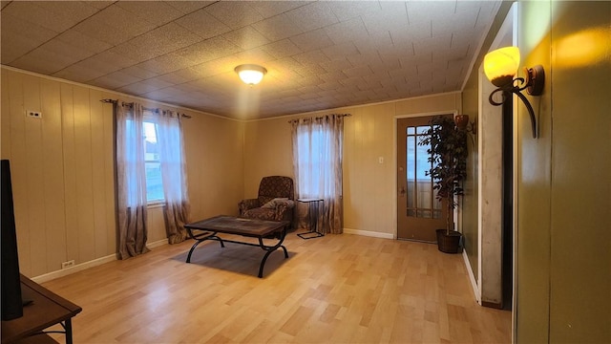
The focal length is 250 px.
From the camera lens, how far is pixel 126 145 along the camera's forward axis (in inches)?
143

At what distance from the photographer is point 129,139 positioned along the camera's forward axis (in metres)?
3.69

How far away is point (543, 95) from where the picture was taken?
1.10 meters

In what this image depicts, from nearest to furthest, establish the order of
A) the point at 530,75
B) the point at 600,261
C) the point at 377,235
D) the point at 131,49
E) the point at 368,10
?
the point at 600,261 < the point at 530,75 < the point at 368,10 < the point at 131,49 < the point at 377,235

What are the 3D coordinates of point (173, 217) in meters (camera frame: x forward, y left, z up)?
(4.21, 2.21, -0.76)

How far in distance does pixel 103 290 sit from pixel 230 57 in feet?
9.01

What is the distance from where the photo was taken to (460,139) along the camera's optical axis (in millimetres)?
3293

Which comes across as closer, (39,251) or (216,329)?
(216,329)

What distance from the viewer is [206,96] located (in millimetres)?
3832

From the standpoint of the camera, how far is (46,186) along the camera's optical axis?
294 cm

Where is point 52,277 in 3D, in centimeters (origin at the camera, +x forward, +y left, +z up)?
(294, 294, -123)

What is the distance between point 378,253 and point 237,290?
2046 mm

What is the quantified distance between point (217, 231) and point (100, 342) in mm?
1488

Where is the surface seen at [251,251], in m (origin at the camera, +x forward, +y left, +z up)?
(3.81, 0.81, -1.20)

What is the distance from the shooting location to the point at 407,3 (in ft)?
5.64

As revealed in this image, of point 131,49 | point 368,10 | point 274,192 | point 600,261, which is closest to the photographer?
point 600,261

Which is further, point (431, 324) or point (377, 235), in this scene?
point (377, 235)

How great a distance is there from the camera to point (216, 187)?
5160mm

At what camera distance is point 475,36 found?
7.12ft

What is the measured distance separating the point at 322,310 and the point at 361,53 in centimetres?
242

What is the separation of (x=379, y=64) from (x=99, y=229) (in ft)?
13.6

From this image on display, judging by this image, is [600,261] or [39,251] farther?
[39,251]

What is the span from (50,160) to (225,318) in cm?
283
